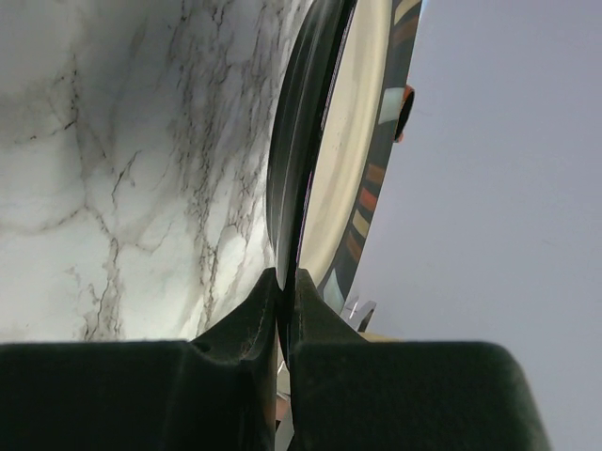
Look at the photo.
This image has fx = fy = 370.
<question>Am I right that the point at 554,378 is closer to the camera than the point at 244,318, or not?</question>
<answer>no</answer>
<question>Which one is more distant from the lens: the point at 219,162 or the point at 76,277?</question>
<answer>the point at 219,162</answer>
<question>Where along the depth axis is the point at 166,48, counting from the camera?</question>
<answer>7.2 inches</answer>
